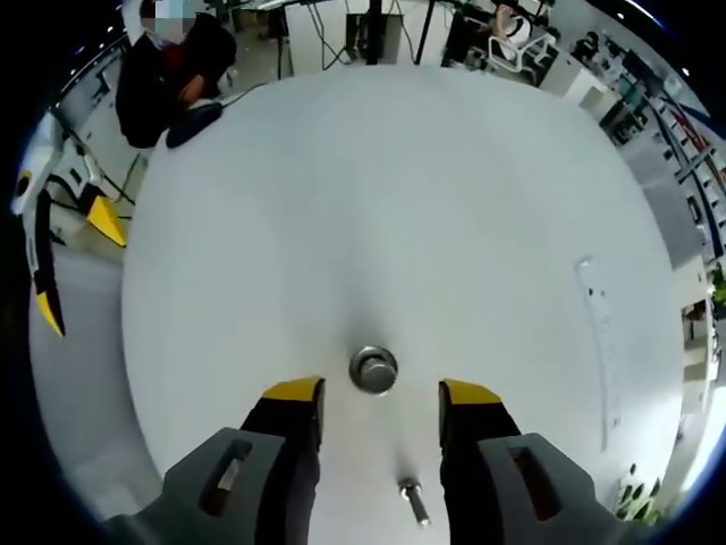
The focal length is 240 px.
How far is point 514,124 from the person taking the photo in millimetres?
294

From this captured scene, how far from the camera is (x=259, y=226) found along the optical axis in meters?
0.214

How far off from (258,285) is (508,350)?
238 millimetres

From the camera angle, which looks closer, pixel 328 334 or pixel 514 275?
pixel 328 334

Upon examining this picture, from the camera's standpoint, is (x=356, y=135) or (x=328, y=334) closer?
(x=328, y=334)

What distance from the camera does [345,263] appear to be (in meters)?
0.208

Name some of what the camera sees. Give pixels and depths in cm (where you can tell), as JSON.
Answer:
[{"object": "large bolt", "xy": [373, 368], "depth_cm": 12.1}, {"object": "small bolt", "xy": [411, 495]}]

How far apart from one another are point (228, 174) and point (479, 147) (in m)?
0.321

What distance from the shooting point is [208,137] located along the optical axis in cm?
25.5

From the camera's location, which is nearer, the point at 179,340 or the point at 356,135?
the point at 179,340

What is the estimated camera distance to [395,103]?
0.281 metres

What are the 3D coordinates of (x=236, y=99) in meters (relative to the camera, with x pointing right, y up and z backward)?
(-0.240, 0.316, -0.286)

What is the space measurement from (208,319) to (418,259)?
0.205m

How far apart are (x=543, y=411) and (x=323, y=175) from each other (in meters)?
0.343

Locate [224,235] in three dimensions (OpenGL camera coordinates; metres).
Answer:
(-0.152, 0.043, -0.210)

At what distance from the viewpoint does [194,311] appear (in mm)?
187

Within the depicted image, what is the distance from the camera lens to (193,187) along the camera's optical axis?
228mm

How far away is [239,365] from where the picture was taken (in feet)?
0.580
